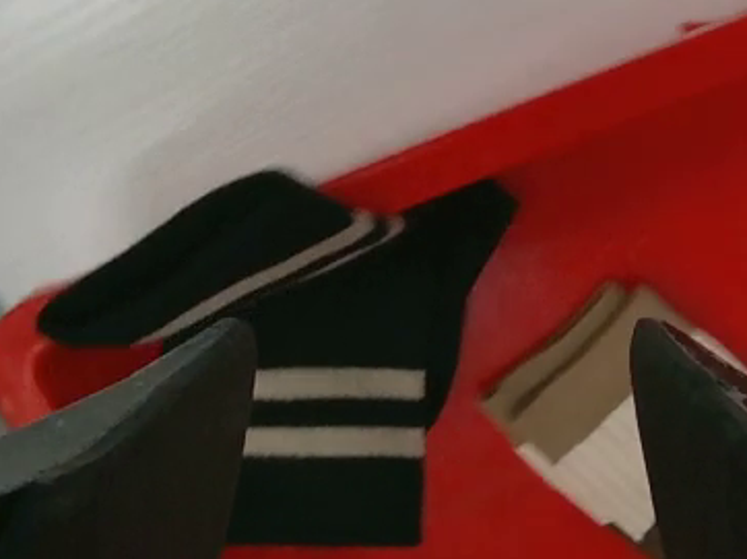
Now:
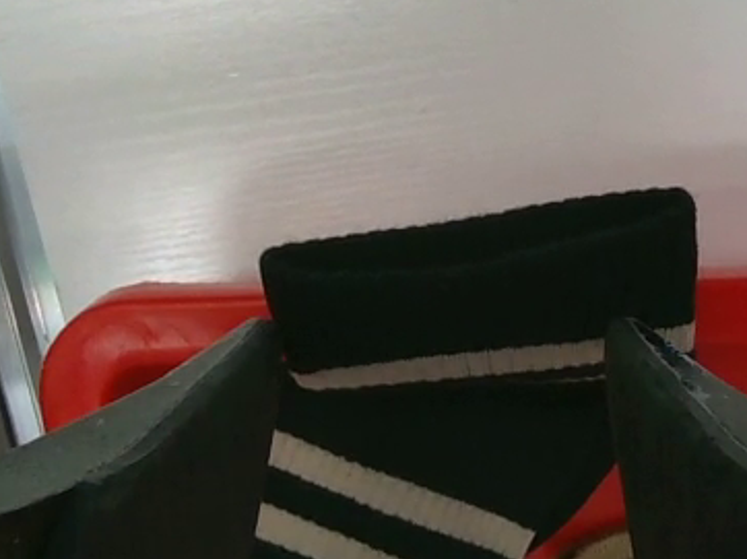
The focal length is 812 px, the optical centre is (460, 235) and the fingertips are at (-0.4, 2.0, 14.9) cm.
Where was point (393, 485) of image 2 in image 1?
[290, 376]
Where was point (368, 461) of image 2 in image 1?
[267, 364]
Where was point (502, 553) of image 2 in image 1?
[401, 397]
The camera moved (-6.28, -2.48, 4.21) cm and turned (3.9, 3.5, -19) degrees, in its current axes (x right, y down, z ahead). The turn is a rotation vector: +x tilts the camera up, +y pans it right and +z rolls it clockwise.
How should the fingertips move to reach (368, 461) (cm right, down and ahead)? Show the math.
Same point in image 1: (267, 364)
Lens distortion: small
With the camera's turn undone = (267, 364) rotated by (-3.9, -3.5, 19) degrees = (170, 343)
Disparity in x = 170 - 368 = -198 px
Pixels from centre = 170 - 460 = -290 px
Depth = (focal length * move right - pixels from centre * move ahead) / disparity = (812 * (-6.28) - (-290) * 4.21) / (-198) = (-5099.36 - (-1220.9)) / (-198) = -3878.46 / (-198) = 19.6 cm
Right of the camera = (x - centre x) * depth / focal length = (368 - 460) * 19.6 / 812 = -2.2 cm
Down from the camera = (y - centre y) * depth / focal length = (461 - 235) * 19.6 / 812 = 5.5 cm
Offset = (right, down, depth) - fingertips = (-2.2, 5.5, 19.6) - (-0.4, 2.0, 14.9) = (-1.8, 3.5, 4.7) cm
Between the fingers? no
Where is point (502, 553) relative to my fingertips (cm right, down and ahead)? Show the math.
Same point in image 1: (401, 397)
Lens distortion: small
With the camera's turn undone = (401, 397) rotated by (-3.9, -3.5, 19) degrees = (290, 419)
Disparity in x = 290 - 502 = -212 px
Pixels from centre = 290 - 460 = -170 px
Depth = (focal length * move right - pixels from centre * move ahead) / disparity = (812 * (-6.28) - (-170) * 4.21) / (-212) = (-5099.36 - (-715.7)) / (-212) = -4383.66 / (-212) = 20.7 cm
Right of the camera = (x - centre x) * depth / focal length = (502 - 460) * 20.7 / 812 = 1.1 cm
Down from the camera = (y - centre y) * depth / focal length = (553 - 235) * 20.7 / 812 = 8.1 cm
Offset = (right, down, depth) - fingertips = (1.1, 8.1, 20.7) - (-0.4, 2.0, 14.9) = (1.5, 6.1, 5.8) cm
Between the fingers? no
